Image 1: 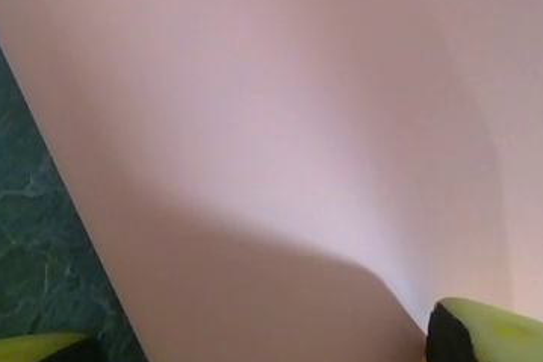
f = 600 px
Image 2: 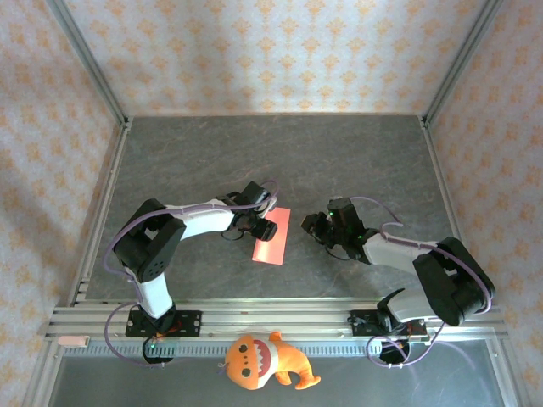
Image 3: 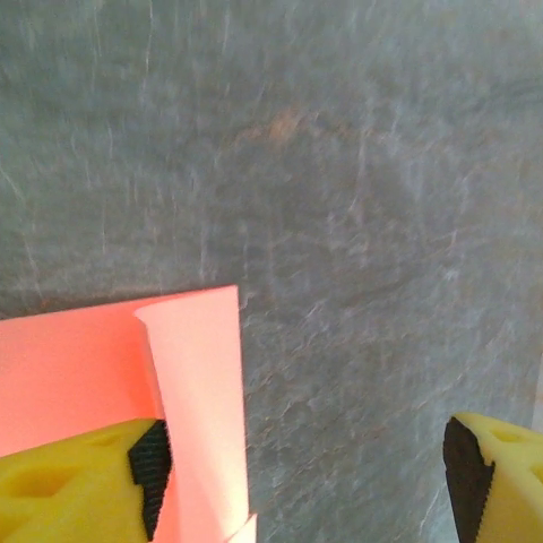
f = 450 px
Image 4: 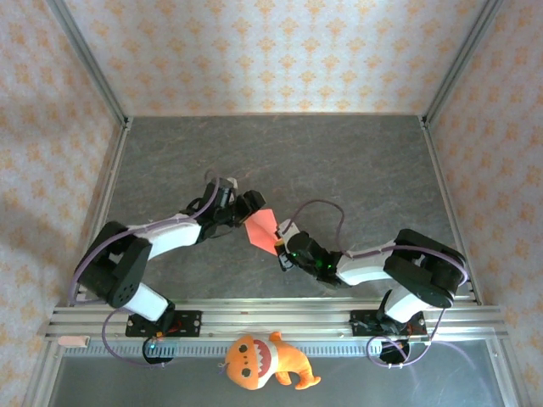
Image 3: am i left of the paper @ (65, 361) No.
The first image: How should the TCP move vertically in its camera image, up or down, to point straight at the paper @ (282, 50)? Up.
